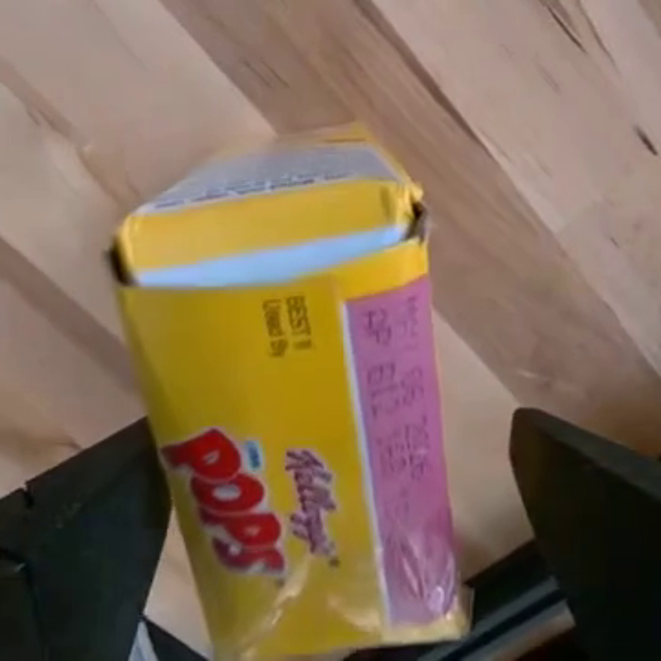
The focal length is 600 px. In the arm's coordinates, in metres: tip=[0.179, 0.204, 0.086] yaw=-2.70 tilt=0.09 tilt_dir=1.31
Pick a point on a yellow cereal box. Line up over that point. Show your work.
Yellow cereal box: at (274, 291)
Spot straight below the gripper: (354, 432)
Offset right in the image ≈ -0.011 m
Offset up in the image ≈ 0.037 m
Image right, in the arm's axes = (cos(yaw), sin(yaw)) = (cos(-2.70), sin(-2.70)) = (-0.904, -0.427)
Image up, in the arm's axes = (-sin(yaw), cos(yaw)) = (0.427, -0.904)
Move = offset right × image right + offset up × image up = -0.011 × (-0.904, -0.427) + 0.037 × (0.427, -0.904) = (0.026, -0.029) m
New position = tip + move = (0.179, 0.204) + (0.026, -0.029) = (0.205, 0.175) m
Distance to move = √(0.026² + (-0.029)²) = 0.039 m
Lined up to begin with (within 0.02 m)? 0.039 ≥ 0.02, so no
